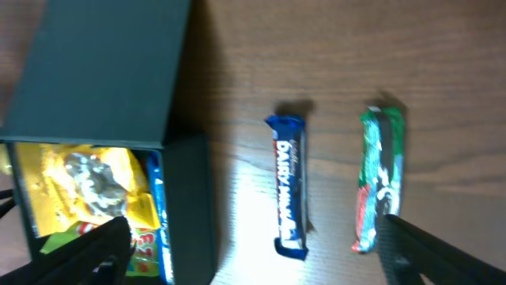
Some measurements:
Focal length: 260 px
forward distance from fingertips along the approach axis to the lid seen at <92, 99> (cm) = 16
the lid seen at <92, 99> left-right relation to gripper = left
